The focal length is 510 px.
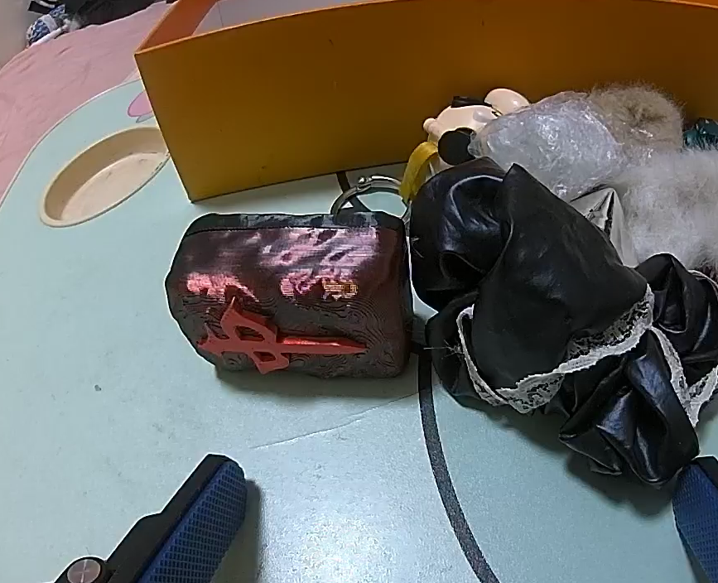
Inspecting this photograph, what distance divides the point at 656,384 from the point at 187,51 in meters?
0.163

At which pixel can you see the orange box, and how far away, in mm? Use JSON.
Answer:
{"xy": [445, 92], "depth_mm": 166}

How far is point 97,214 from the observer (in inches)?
8.19

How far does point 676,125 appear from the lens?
14.5 cm

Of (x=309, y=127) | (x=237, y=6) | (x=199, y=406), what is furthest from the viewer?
(x=237, y=6)

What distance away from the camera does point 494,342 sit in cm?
9.8

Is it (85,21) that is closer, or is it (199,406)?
(199,406)

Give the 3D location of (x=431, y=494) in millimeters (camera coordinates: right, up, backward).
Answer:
(15, -47, -110)

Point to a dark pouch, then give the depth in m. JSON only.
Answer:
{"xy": [296, 299], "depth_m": 0.111}

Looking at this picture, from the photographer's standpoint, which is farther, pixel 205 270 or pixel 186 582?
pixel 205 270

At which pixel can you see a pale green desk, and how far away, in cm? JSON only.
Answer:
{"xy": [47, 425], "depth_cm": 13.9}

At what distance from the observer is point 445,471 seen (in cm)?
11.3

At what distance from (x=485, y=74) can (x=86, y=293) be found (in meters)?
0.164

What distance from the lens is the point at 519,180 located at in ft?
0.329

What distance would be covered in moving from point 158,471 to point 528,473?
0.096m

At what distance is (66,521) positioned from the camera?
117 mm

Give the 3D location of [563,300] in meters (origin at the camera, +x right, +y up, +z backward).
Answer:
(0.037, -0.001, -0.088)

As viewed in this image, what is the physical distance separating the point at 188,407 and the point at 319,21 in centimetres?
12.0

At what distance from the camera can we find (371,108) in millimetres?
169

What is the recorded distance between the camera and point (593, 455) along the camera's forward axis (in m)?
0.094
